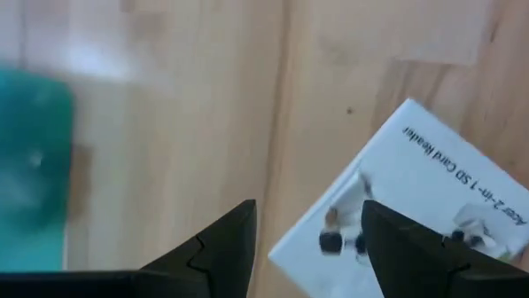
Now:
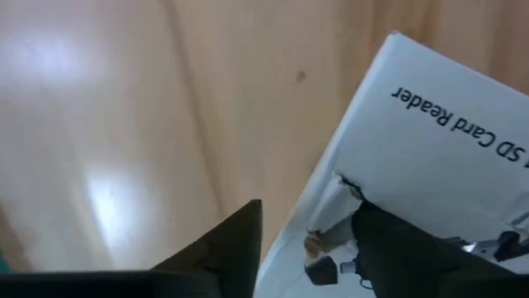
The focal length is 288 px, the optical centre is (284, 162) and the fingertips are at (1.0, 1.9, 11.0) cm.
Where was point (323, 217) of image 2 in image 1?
[343, 200]
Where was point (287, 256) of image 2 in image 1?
[309, 226]
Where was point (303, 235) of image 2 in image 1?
[326, 210]
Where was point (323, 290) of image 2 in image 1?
[328, 259]
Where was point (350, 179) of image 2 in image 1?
[365, 177]
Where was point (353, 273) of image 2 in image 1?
[352, 249]
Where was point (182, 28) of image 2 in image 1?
[286, 66]
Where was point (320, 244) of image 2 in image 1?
[336, 219]
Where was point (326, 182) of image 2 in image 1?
[351, 175]
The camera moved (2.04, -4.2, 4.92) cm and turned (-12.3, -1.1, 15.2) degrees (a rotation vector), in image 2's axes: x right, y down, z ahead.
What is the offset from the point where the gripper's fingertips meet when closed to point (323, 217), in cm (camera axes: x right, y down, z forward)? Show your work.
In image 1: (343, 200)
Lens distortion: small
With the camera's turn undone = (343, 200) rotated by (12.3, 1.1, -15.2) degrees = (349, 121)
Shift in y = 121 - 217 = -96 px
Pixels from centre = 121 - 162 = -41 px
Depth = (focal length × move down - pixels from centre × move ahead) / shift = (288 × (-4.2) - (-41) × 4.92) / (-96) = (-1209.6 - (-201.72)) / (-96) = -1007.88 / (-96) = 10.5 cm
Right of the camera = (x - centre x) × depth / focal length = (323 - 284) × 10.5 / 288 = 1.4 cm
Down from the camera = (y - centre y) × depth / focal length = (217 - 162) × 10.5 / 288 = 2.0 cm
From the fingertips = (right, down, depth) - fingertips = (1.4, 2.0, 10.5) - (1.0, 1.9, 11.0) = (0.4, 0.1, -0.5) cm
Between the fingers? yes
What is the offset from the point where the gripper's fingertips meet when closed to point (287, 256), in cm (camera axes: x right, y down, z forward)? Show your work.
In image 1: (309, 226)
Lens distortion: small
With the camera's turn undone = (309, 226) rotated by (12.3, 1.1, -15.2) degrees = (321, 155)
Shift in y = 155 - 256 = -101 px
Pixels from centre = 155 - 162 = -7 px
Depth = (focal length × move down - pixels from centre × move ahead) / shift = (288 × (-4.2) - (-7) × 4.92) / (-101) = (-1209.6 - (-34.44)) / (-101) = -1175.16 / (-101) = 11.6 cm
Right of the camera = (x - centre x) × depth / focal length = (287 - 284) × 11.6 / 288 = 0.1 cm
Down from the camera = (y - centre y) × depth / focal length = (256 - 162) × 11.6 / 288 = 3.8 cm
From the fingertips = (right, down, depth) - fingertips = (0.1, 3.8, 11.6) - (1.0, 1.9, 11.0) = (-0.9, 1.9, 0.6) cm
Between the fingers? no
